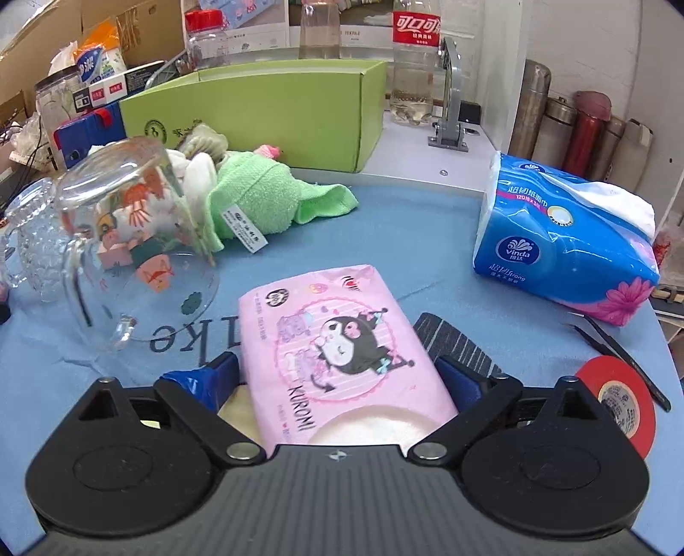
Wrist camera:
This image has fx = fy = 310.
<question>If you measured from the camera, would the point at (564, 406) or the point at (485, 253) be closer? Answer in JSON.</question>
<answer>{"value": "point at (564, 406)"}</answer>
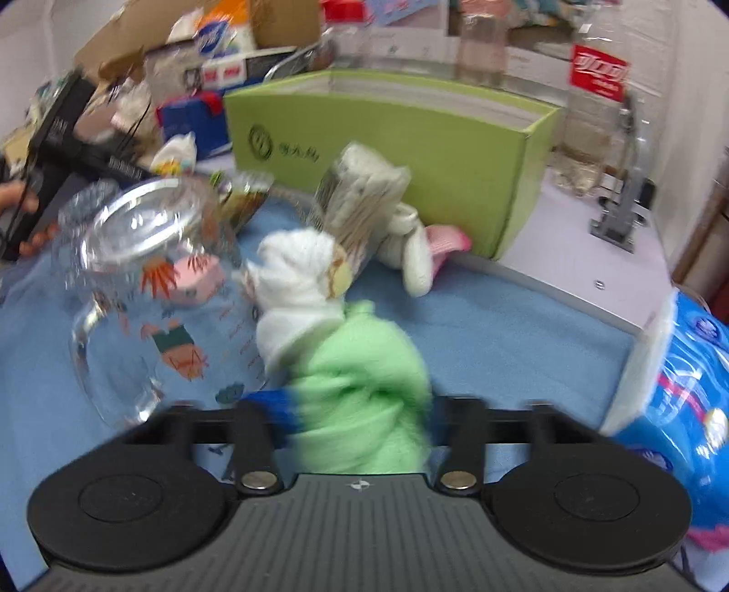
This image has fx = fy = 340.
<question>If you measured from the camera, would the point at (203, 161) or the point at (96, 392) be closer? Answer in JSON.</question>
<answer>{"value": "point at (96, 392)"}</answer>
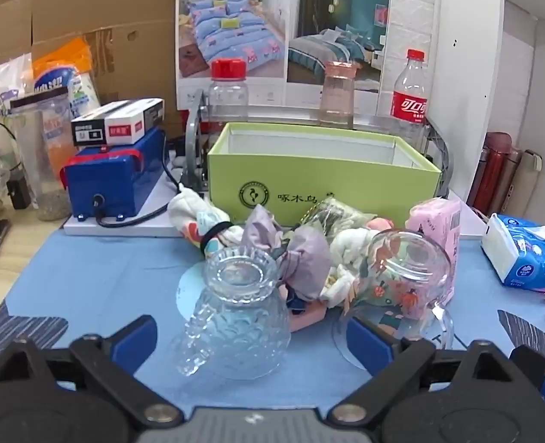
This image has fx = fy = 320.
<question>If you measured from the camera, would the point at (352, 379) or the point at (251, 419) be closer? Answer in JSON.</question>
<answer>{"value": "point at (251, 419)"}</answer>
